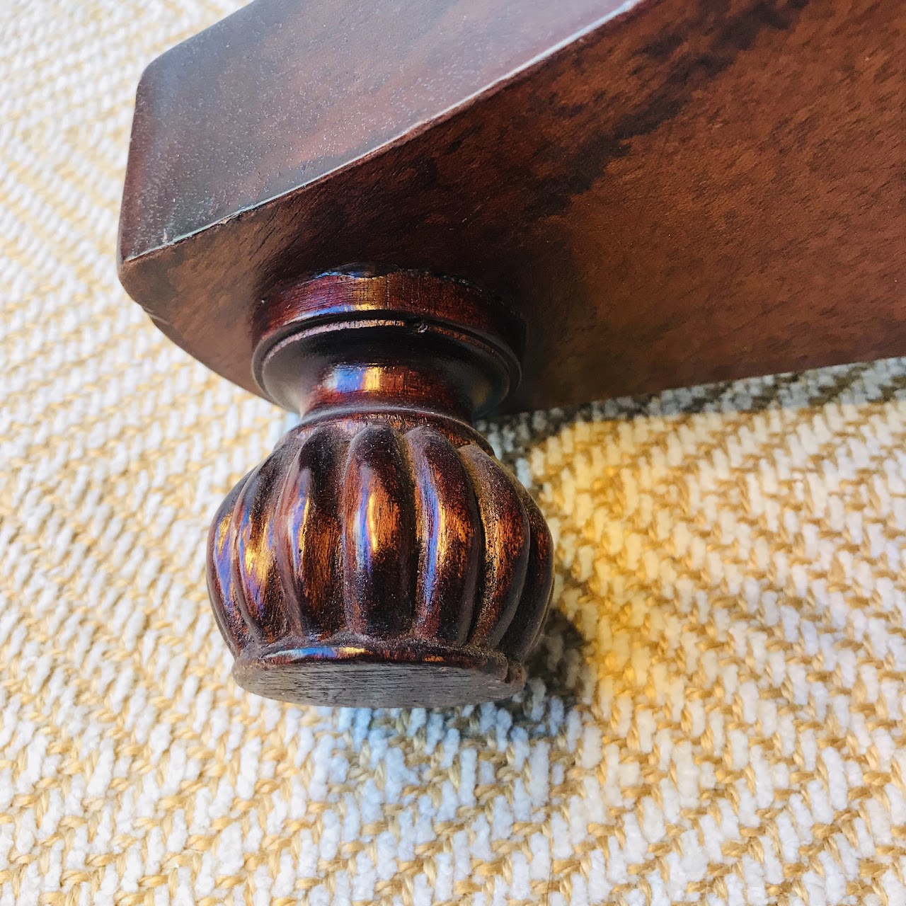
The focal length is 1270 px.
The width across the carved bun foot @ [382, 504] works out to 7.4 centimetres.
